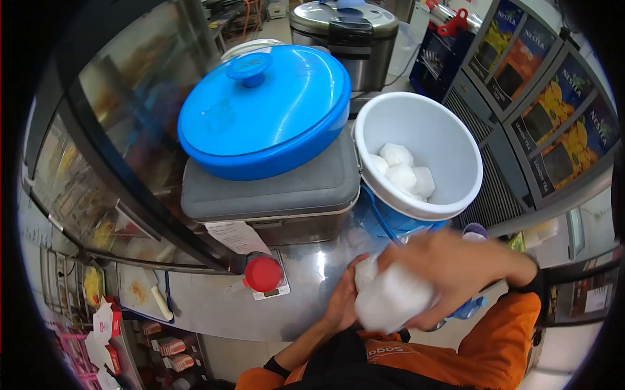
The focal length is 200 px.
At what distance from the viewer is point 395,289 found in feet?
0.514

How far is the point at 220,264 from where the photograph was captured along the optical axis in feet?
1.195

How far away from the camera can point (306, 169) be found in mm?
227

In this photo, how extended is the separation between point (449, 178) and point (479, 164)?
0.116 m

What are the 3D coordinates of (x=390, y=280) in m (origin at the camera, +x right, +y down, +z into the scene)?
(0.060, 0.075, 0.160)

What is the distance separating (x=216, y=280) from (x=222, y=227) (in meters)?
0.356

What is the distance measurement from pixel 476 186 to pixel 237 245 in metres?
0.429

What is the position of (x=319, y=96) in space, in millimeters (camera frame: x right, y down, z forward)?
(-4, -116, 214)

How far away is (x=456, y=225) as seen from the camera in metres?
0.571

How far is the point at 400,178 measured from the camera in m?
0.430

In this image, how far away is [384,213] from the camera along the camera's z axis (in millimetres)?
333

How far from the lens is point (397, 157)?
46.6 cm

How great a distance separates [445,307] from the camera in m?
0.133

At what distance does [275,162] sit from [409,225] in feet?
0.949

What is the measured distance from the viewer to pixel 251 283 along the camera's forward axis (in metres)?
0.444

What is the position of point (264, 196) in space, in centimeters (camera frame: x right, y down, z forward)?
(-6.6, 0.0, 21.7)
